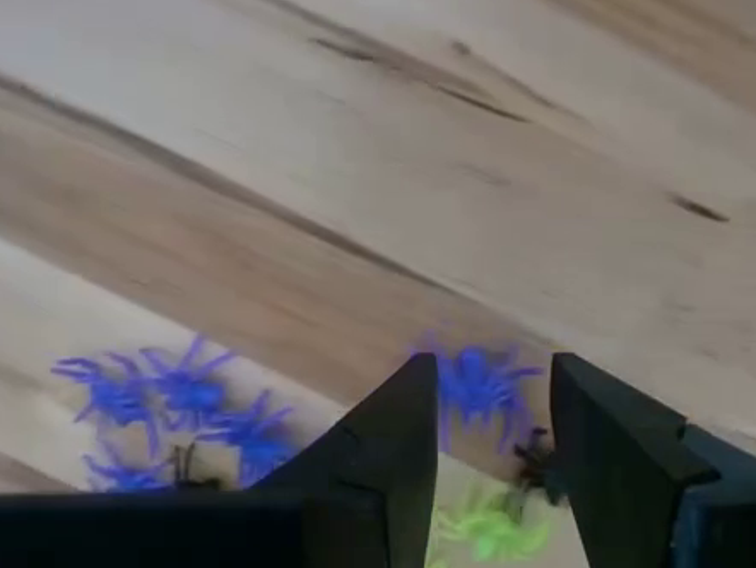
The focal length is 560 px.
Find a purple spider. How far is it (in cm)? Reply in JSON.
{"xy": [117, 394], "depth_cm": 15.1}
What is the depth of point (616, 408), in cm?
8.0
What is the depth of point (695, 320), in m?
0.10
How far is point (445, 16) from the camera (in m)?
0.09
